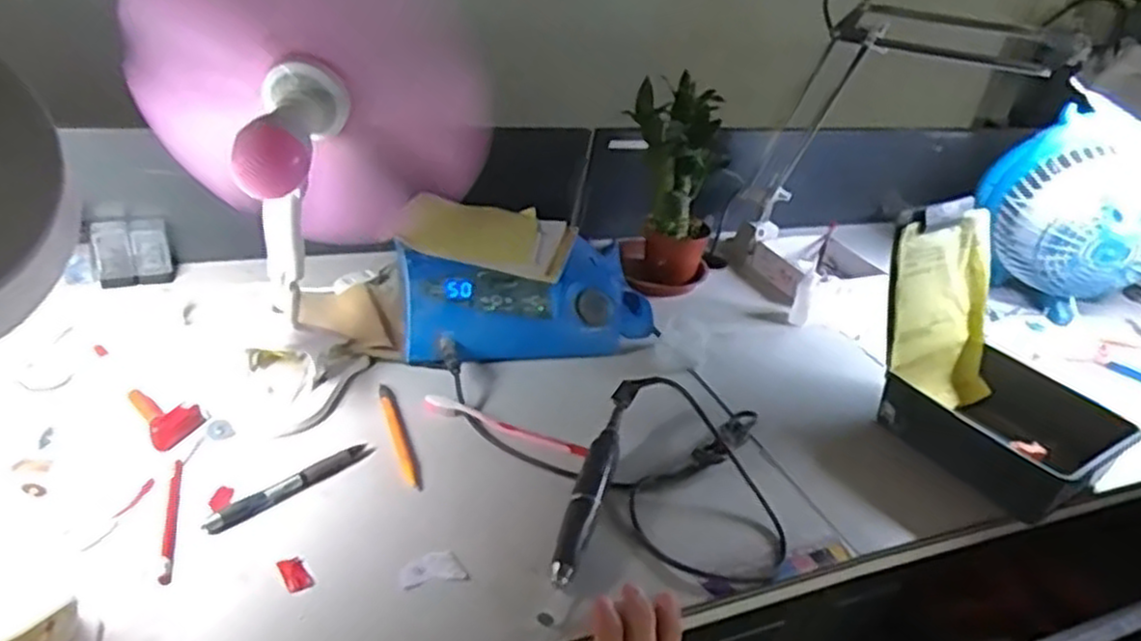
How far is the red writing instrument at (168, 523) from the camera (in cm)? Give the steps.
Opposite edges: (176, 460), (164, 585)
Actual size ≈ 8.7 cm
Size in pixels = √((176 - 164)² + (585 - 460)²) = 126 px
Focal length ≈ 770 px
Distance from the camera = focal length · actual size / size in pixels = 770 · 8.7 / 126 = 53.2 cm
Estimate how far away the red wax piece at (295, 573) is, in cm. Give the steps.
Opposite edges: (288, 559), (303, 591)
Actual size ≈ 2.4 cm
Size in pixels = √((303 - 288)² + (591 - 559)²) = 35 px
Distance from the camera = focal length · actual size / size in pixels = 770 · 2.4 / 35 = 52.8 cm
